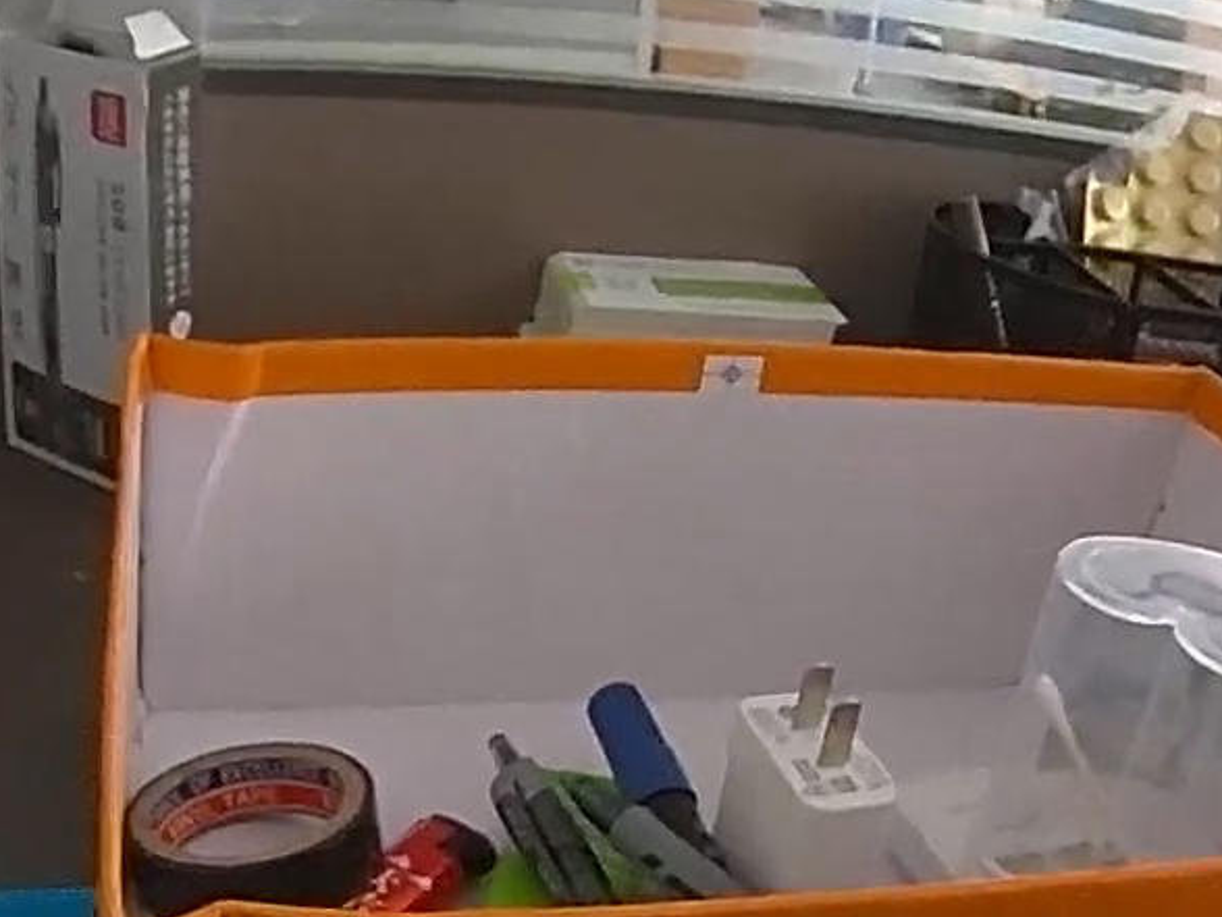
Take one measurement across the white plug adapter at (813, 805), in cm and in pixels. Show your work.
Real size ~ 3.8 cm
Opposite edges: (728, 851), (886, 767)
Size in the image = sqrt((886 - 728)**2 + (851 - 767)**2) = 179 px
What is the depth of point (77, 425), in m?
0.504
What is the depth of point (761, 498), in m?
0.387
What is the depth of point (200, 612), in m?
0.384
